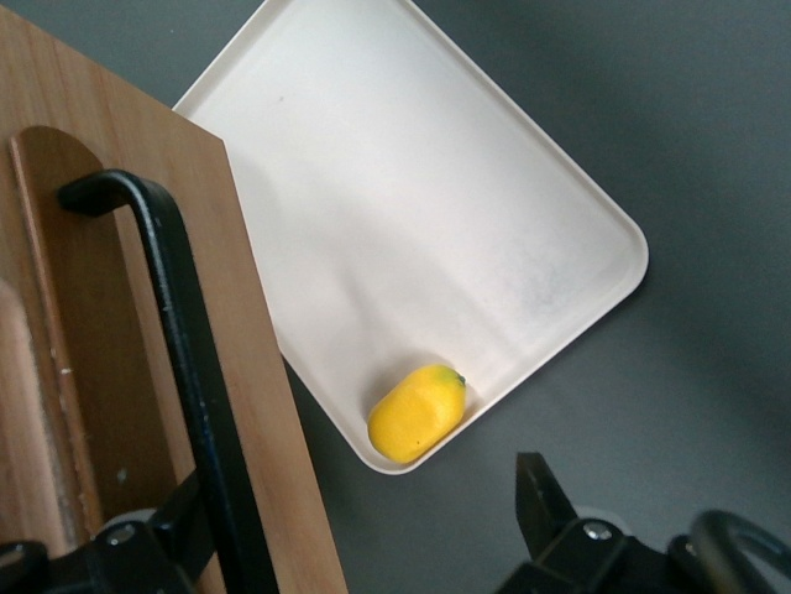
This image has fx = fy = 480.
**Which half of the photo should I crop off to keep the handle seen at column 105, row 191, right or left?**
right

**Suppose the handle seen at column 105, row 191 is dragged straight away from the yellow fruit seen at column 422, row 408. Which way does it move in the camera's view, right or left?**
left

